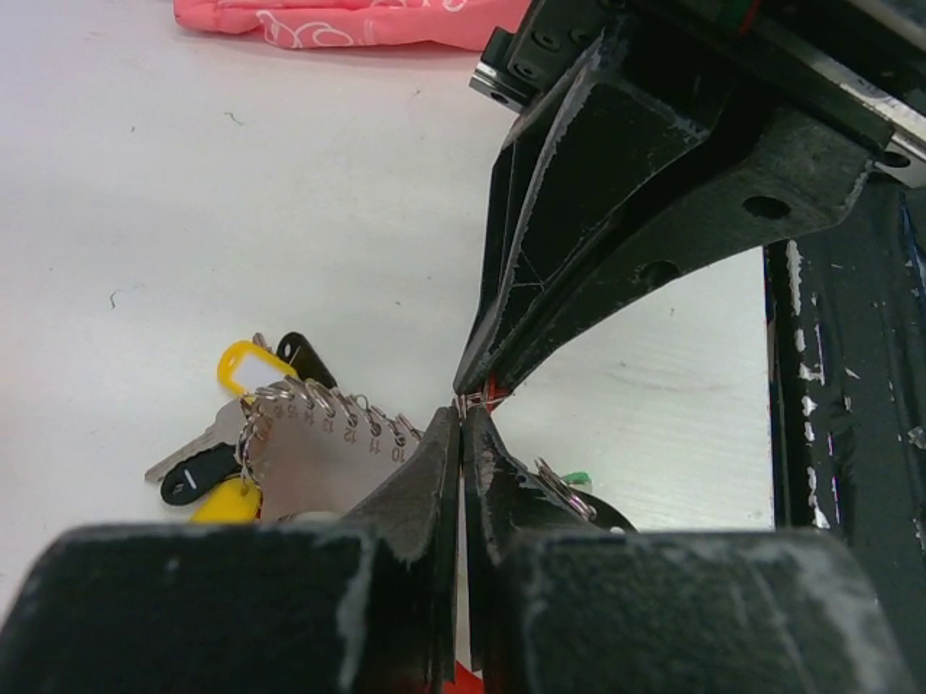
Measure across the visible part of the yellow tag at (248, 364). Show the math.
Real size ≈ 2.5 cm
Edges: (219, 377), (273, 355)
Size in the image = √((273 − 219)² + (377 − 355)²) = 58 px
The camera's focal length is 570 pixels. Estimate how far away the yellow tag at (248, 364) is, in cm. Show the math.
Depth = focal length × real size / size in the image = 570 × 2.5 / 58 = 24.6 cm
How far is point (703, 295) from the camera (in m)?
0.270
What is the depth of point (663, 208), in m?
0.107
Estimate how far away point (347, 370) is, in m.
0.248
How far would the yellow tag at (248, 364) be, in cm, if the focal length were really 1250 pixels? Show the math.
Depth = focal length × real size / size in the image = 1250 × 2.5 / 58 = 53.9 cm
